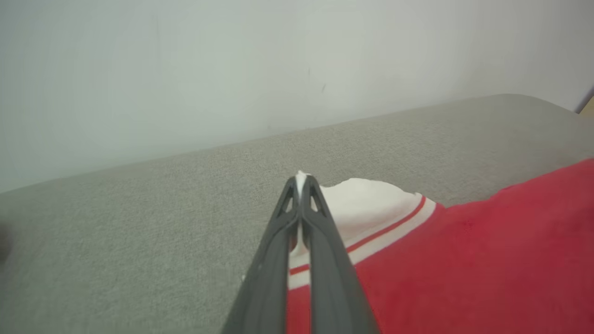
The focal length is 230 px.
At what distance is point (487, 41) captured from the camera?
1.656ft

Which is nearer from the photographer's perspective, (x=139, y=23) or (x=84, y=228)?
(x=84, y=228)

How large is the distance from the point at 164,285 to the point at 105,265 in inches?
2.23

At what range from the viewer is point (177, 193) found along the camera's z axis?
0.224 metres

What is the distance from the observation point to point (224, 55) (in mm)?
361

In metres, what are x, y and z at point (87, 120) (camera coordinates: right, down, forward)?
(-0.341, -0.091, 0.352)

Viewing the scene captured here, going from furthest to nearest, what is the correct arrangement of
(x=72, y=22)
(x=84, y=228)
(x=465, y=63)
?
(x=465, y=63) > (x=72, y=22) > (x=84, y=228)

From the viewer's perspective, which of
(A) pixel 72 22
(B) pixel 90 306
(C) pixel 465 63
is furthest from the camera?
(C) pixel 465 63

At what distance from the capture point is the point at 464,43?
488 millimetres

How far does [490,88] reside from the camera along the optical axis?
1.983 ft

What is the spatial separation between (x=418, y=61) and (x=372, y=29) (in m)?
0.147

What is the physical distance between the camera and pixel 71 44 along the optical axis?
289mm

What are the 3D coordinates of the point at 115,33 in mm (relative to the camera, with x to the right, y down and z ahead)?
(-253, -201, 299)

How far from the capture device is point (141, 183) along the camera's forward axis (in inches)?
9.44

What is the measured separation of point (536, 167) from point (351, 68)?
0.332 metres

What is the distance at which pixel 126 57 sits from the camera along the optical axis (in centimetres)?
32.0

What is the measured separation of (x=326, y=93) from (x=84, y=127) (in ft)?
1.429

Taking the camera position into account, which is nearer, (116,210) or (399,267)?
(399,267)

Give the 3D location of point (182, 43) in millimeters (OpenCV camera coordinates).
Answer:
(-174, -202, 332)

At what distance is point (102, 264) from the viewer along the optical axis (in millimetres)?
168

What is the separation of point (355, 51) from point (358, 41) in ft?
0.056

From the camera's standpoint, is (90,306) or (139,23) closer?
(90,306)

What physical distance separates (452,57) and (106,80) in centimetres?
68.4
